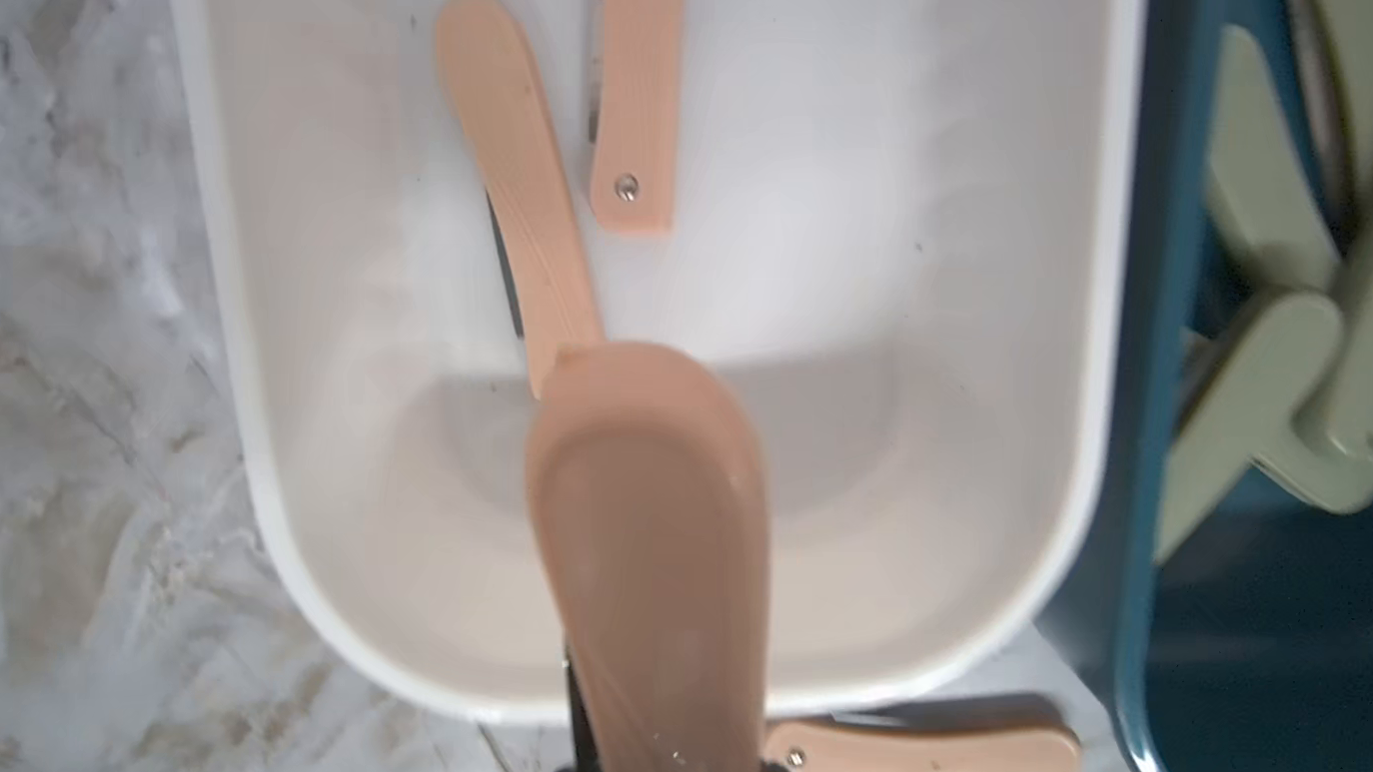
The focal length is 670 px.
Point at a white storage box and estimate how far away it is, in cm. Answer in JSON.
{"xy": [887, 270], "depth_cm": 17.7}
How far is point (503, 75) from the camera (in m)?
0.162
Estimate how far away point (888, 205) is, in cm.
17.4
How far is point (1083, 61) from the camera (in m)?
0.116
